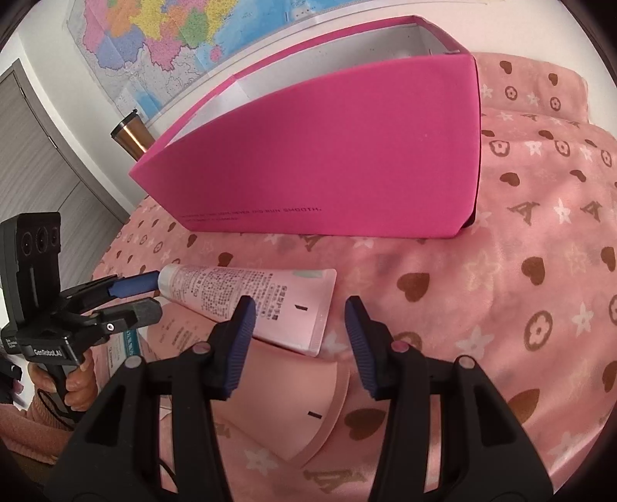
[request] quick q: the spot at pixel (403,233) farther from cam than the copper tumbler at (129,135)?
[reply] no
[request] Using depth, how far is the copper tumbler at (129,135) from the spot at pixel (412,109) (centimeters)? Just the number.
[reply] 56.5
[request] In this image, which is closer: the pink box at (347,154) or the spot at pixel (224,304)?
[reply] pink box at (347,154)
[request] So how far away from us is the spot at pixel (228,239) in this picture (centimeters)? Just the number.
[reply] 22.1
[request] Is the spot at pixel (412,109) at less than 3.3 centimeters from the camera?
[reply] no
